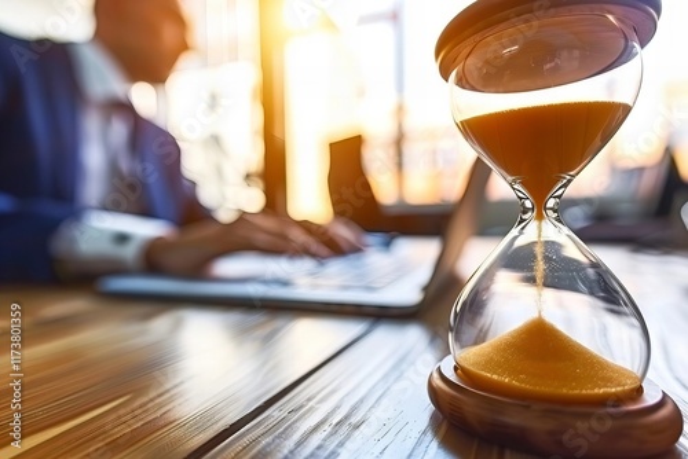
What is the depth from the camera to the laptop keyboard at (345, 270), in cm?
71.8
